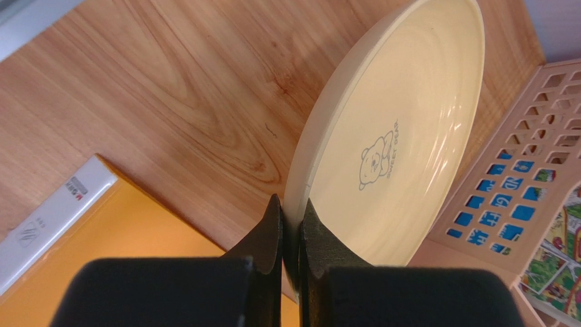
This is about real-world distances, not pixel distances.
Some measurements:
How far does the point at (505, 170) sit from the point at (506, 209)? Roughly 4.7cm in a straight line.
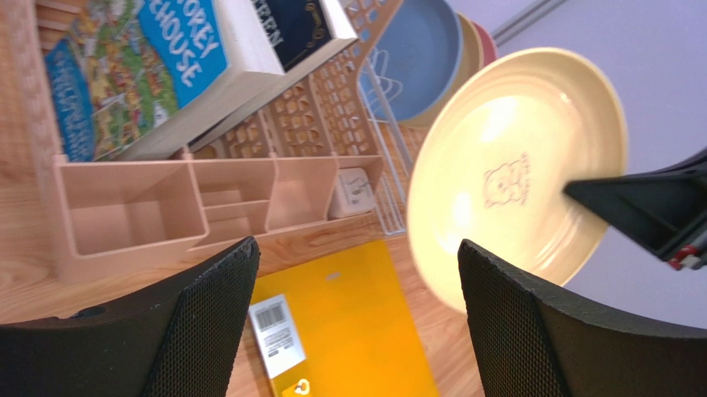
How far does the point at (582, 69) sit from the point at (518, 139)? Roughly 6.3cm in a straight line.
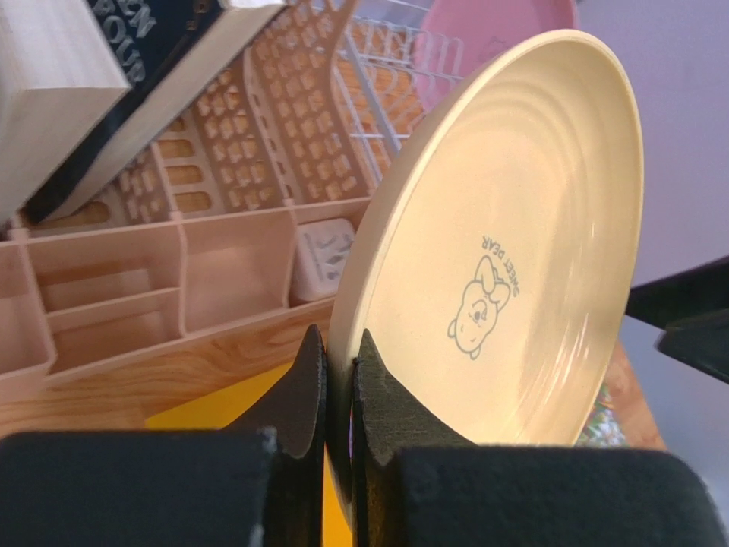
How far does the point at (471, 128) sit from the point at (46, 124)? Roughly 15.1cm in a straight line.
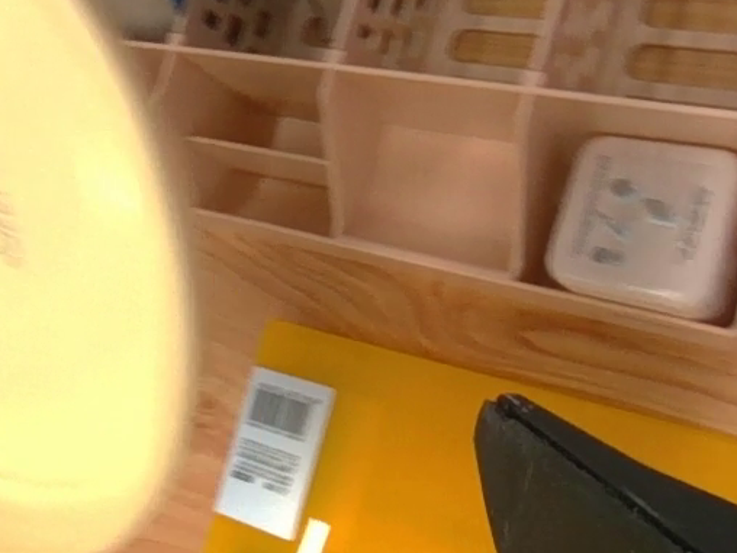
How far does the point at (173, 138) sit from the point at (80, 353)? Roughly 21.7cm in a straight line.
